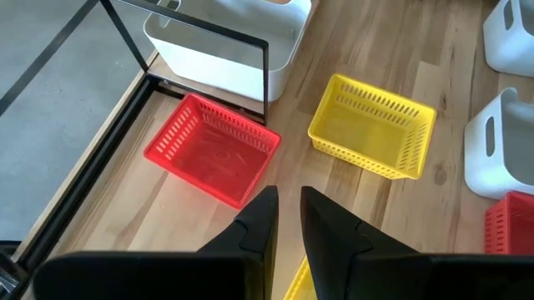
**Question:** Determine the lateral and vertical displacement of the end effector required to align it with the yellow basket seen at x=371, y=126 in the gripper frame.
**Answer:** Right by 15.1 centimeters / down by 5.1 centimeters

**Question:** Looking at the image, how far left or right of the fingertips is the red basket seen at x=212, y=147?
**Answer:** Left by 9.8 centimeters

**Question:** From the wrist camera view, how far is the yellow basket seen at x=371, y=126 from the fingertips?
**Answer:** Around 35.6 centimeters

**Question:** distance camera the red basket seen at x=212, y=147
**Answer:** Around 41.4 centimeters

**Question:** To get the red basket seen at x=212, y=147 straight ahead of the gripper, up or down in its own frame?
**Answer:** Down

